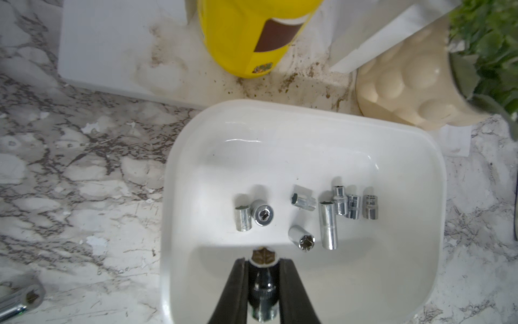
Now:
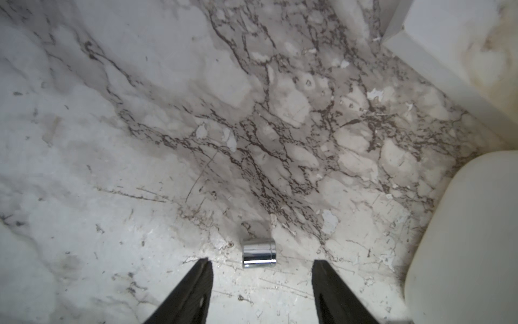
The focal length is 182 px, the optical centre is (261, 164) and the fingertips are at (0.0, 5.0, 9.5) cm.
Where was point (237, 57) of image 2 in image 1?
out of view
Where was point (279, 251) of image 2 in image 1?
[56, 289]
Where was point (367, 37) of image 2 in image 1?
[57, 86]
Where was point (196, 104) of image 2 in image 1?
out of view
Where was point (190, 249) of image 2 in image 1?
out of view
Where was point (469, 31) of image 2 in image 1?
[132, 56]
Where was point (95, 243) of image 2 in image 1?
out of view
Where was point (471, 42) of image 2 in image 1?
[138, 64]
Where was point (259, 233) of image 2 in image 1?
[24, 284]
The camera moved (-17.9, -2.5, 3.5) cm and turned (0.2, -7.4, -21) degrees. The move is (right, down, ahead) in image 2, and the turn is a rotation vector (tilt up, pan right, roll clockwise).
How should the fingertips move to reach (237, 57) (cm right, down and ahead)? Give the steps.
Same point in image 1: out of view, so can't triangulate
Depth ~ 11.3 cm
Right of the camera ~ -1.5 cm
Down from the camera ~ -6.3 cm
From the fingertips = (right, down, depth) - fingertips = (-1.5, -6.3, 11.3) - (0.0, 5.0, 9.5) = (-1.5, -11.3, 1.8) cm
Is that point where the fingertips would close? no
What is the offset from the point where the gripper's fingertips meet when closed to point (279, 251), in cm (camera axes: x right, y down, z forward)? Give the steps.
Same point in image 1: (56, 289)
Lens distortion: small
With the camera's turn undone = (56, 289) rotated by (-0.2, 7.4, 21) degrees = (77, 206)
Disparity in x = 77 - 279 = -202 px
Pixels from centre = 77 - 261 = -184 px
Depth = (focal length * move right - pixels from centre * move ahead) / disparity = (182 * (-17.9) - (-184) * 3.5) / (-202) = (-3257.8 - (-644)) / (-202) = -2613.8 / (-202) = 12.9 cm
Right of the camera ~ 1.3 cm
Down from the camera ~ 5.8 cm
From the fingertips = (right, down, depth) - fingertips = (1.3, 5.8, 12.9) - (0.0, 5.0, 9.5) = (1.3, 0.8, 3.4) cm
Is that point where the fingertips would close? no
